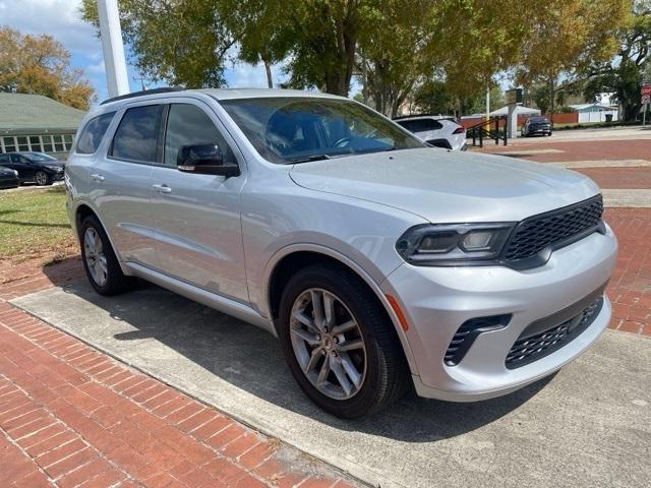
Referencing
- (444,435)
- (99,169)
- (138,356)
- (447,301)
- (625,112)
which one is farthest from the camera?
(625,112)

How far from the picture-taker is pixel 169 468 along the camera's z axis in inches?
103

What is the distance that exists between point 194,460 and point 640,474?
2056 millimetres

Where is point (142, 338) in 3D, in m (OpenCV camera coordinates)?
(-1.43, 0.74, 4.26)

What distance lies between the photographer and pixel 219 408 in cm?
312

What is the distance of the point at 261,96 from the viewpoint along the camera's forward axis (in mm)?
3975

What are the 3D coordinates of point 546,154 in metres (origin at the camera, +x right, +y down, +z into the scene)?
(8.11, -3.30, 19.91)

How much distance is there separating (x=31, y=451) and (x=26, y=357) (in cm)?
139

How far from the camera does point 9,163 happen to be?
2422 centimetres

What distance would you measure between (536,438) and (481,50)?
14789 millimetres

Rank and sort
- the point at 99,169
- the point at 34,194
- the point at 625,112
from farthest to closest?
the point at 625,112, the point at 34,194, the point at 99,169

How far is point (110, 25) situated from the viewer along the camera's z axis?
7605 millimetres

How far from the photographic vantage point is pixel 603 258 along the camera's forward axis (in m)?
2.88

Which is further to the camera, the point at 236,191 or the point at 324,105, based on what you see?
the point at 324,105

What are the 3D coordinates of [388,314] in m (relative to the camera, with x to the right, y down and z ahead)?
(0.29, 0.33, 2.55)

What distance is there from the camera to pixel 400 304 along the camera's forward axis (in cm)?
244

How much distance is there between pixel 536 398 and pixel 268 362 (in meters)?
1.72

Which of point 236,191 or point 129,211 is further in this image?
point 129,211

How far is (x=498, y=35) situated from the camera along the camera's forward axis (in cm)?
1491

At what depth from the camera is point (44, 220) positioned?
10.4 metres

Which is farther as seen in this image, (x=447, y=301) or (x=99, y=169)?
(x=99, y=169)

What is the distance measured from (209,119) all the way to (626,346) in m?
3.19

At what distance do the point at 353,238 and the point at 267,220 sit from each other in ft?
2.16
